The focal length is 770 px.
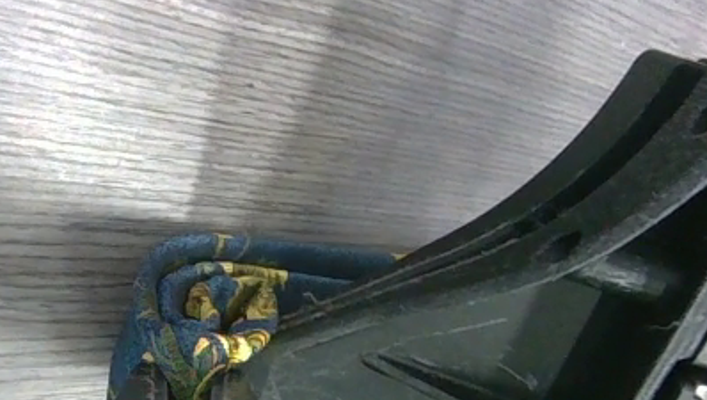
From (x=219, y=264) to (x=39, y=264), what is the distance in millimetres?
40

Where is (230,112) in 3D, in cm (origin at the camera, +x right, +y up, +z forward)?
(-2.8, 2.0, 17.6)

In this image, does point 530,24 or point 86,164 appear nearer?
point 86,164

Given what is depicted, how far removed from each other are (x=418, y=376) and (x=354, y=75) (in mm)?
78

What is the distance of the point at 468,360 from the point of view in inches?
6.55

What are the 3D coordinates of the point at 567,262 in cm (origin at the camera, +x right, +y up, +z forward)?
(3.8, -1.2, 15.0)

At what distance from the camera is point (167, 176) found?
0.553 ft

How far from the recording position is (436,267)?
17.7 centimetres

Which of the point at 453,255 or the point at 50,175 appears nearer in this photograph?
the point at 50,175

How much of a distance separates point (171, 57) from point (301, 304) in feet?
0.210

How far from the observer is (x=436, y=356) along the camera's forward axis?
0.547 ft

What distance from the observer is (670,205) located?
0.476 feet

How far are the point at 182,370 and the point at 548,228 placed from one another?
0.078m

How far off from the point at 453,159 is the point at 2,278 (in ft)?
0.455

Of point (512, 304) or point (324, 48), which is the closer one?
point (512, 304)

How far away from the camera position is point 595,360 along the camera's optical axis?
0.538ft

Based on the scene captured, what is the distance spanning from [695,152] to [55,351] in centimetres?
13.0

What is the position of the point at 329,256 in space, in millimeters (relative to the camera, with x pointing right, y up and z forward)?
(-7, -15, 204)

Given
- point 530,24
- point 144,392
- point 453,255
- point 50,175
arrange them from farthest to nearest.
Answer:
point 530,24
point 453,255
point 50,175
point 144,392

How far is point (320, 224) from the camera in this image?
207 mm

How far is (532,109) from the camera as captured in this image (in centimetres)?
25.9

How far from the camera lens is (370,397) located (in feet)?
0.555

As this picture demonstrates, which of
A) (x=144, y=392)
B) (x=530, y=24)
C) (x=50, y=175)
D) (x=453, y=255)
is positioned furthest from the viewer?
(x=530, y=24)
